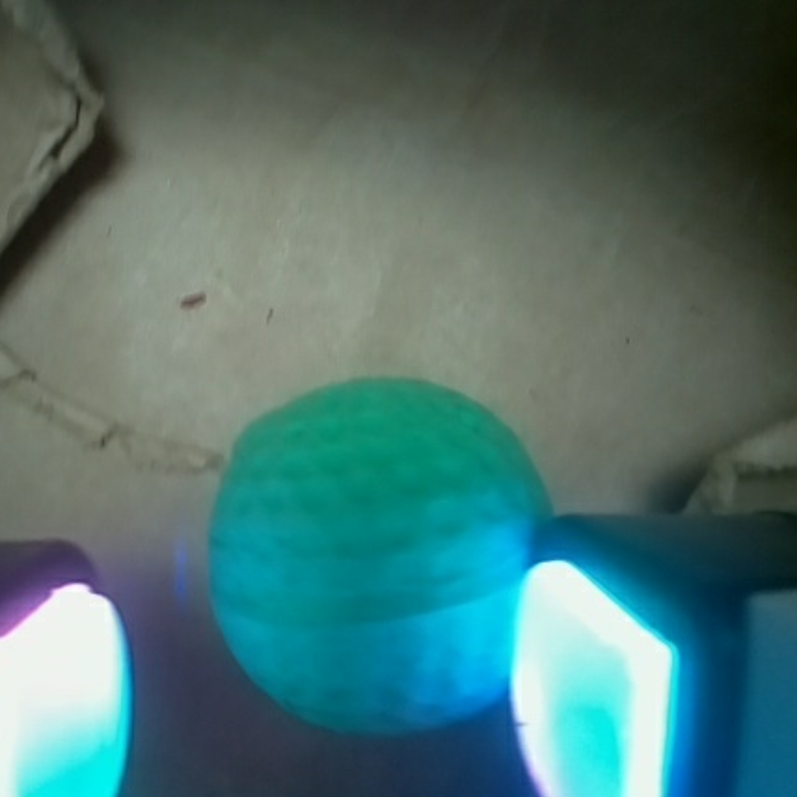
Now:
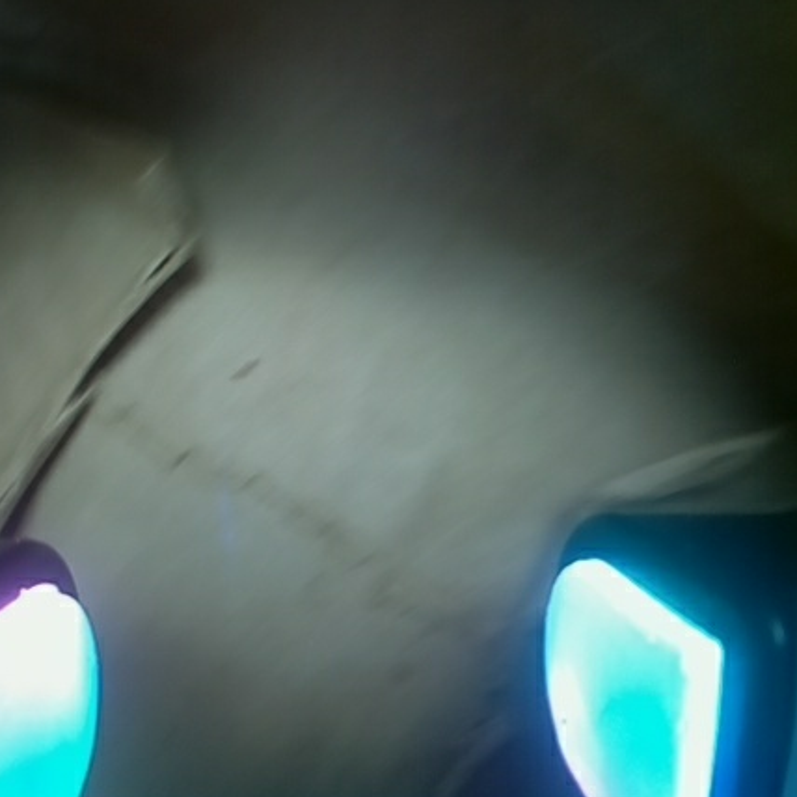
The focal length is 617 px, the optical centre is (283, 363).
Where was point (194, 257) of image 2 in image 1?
[107, 135]
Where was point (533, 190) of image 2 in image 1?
[608, 8]
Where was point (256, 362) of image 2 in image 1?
[208, 286]
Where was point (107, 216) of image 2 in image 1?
out of view
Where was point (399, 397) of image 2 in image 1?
[419, 326]
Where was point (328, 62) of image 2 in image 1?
out of view
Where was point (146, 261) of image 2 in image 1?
[35, 145]
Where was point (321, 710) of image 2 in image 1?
[330, 767]
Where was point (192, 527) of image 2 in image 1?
[133, 530]
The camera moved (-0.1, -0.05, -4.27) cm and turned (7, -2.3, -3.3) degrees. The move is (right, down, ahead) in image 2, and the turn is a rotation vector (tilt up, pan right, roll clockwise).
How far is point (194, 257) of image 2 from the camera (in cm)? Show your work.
Same point in image 1: (107, 135)
Lens distortion: small
Corrected for the turn = (107, 135) rotated by (-7, 2.3, 3.3) degrees = (150, 211)
Disparity in y = 211 − 257 = -46 px
Pixels from centre = 211 − 363 = -152 px
Depth = (focal length × move down − pixels from centre × move ahead) / disparity = (617 × (-0.05) − (-152) × (-4.27)) / (-46) = (-30.85 − 649.04) / (-46) = -679.89 / (-46) = 14.8 cm
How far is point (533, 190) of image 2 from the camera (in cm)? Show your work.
Same point in image 1: (608, 8)
Lens distortion: too large to triangulate
Depth by eye ≈ 12.9 cm
